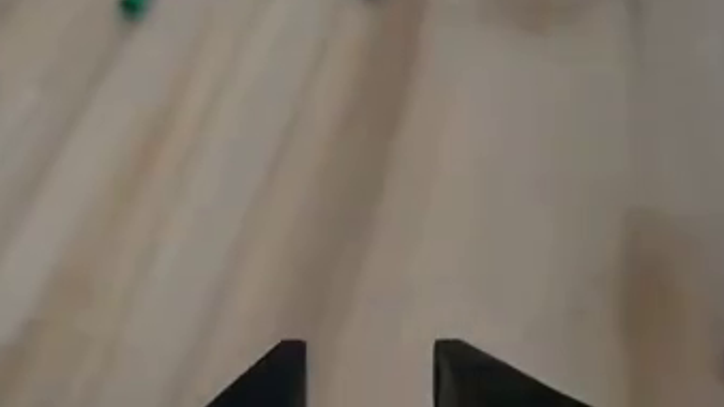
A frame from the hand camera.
Which has the larger distance to the camera, the spot at (448,371) or the spot at (416,395)?
A) the spot at (416,395) B) the spot at (448,371)
Answer: A
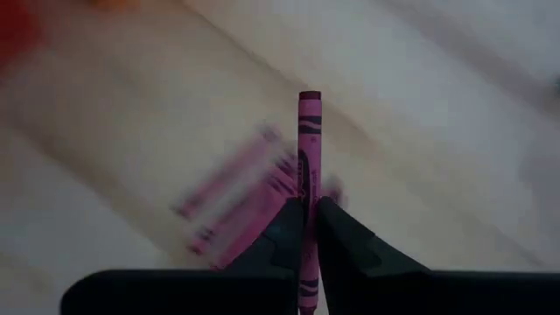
Which has the larger distance to the camera, the spot at (135,244) or the spot at (365,155)?
A) the spot at (135,244) B) the spot at (365,155)
Answer: B
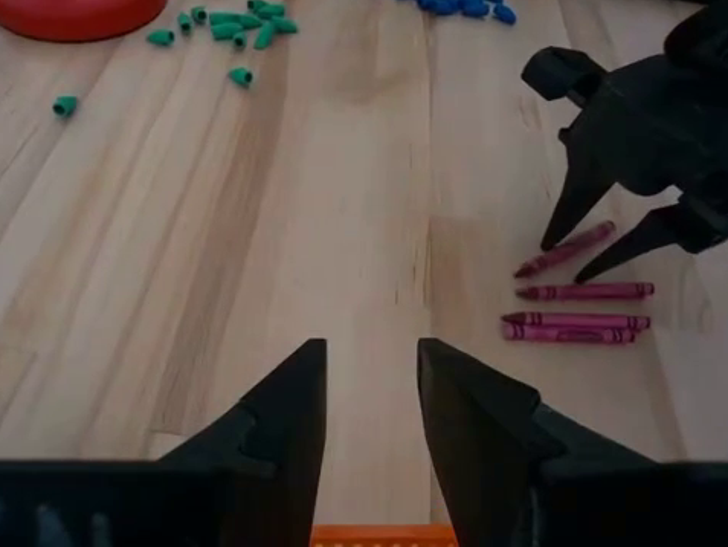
Which has the larger distance to the camera, the spot at (512,428) or the spot at (527,266)?
A) the spot at (512,428) B) the spot at (527,266)
Answer: B
